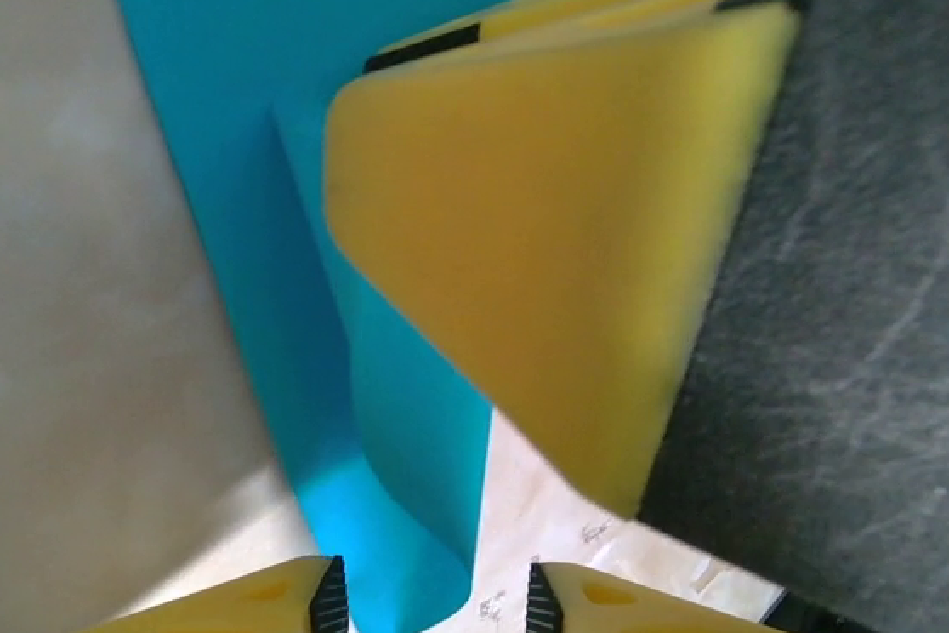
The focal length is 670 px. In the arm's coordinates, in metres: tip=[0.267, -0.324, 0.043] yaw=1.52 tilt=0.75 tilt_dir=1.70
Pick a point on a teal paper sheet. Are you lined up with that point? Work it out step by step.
Teal paper sheet: pixel (249, 26)
Going straight down, the gripper lands at: (332, 514)
Gap right in the image: about -0.009 m
Gap up in the image: about 0.074 m
Image right, in the arm's axes = (cos(yaw), sin(yaw)) = (cos(1.52), sin(1.52)) = (0.051, 0.999)
Image up, in the arm's axes = (-sin(yaw), cos(yaw)) = (-0.999, 0.051)
Move = gap right * image right + gap up * image up = -0.009 * (0.051, 0.999) + 0.074 * (-0.999, 0.051) = (-0.074, -0.005) m
Goal = tip + move = (0.267, -0.324) + (-0.074, -0.005) = (0.193, -0.329) m
Distance to move = sqrt((-0.074)^2 + (-0.005)^2) = 0.074 m
Lined up (within 0.02 m)? 0.074 >= 0.02, so no
